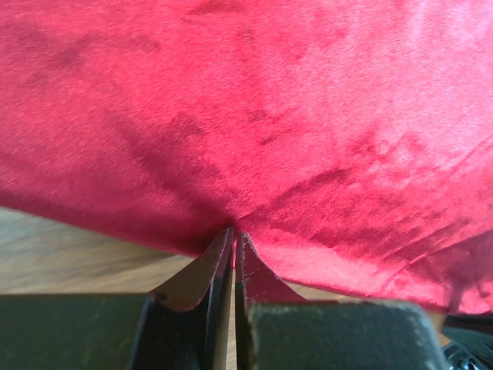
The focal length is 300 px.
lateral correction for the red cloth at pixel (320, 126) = right
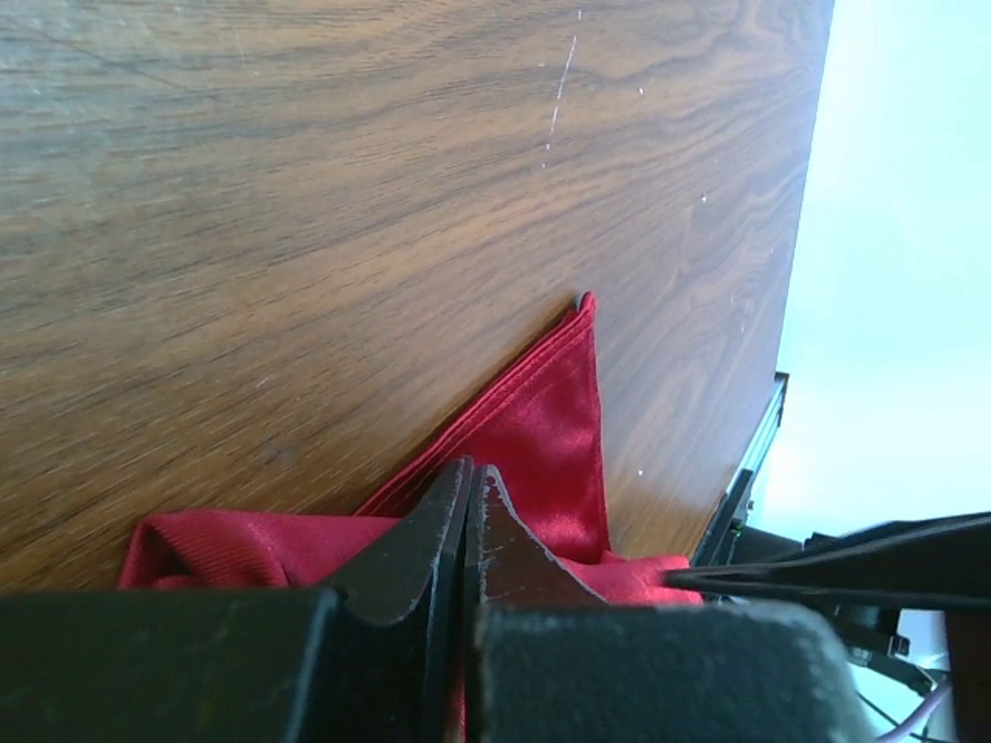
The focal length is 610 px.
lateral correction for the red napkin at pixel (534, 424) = right
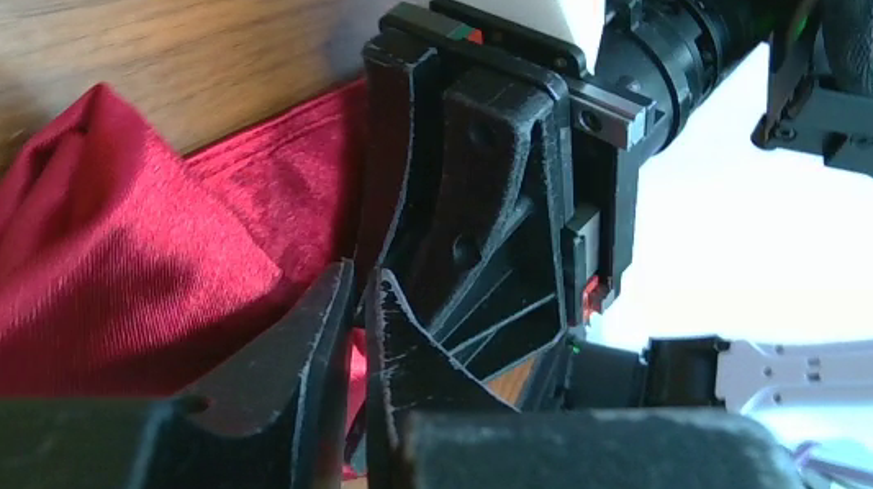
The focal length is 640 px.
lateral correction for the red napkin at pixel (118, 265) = left
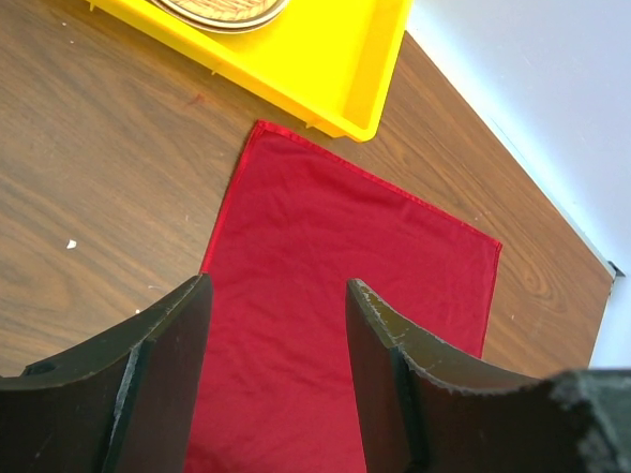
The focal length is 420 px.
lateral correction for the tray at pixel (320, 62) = right
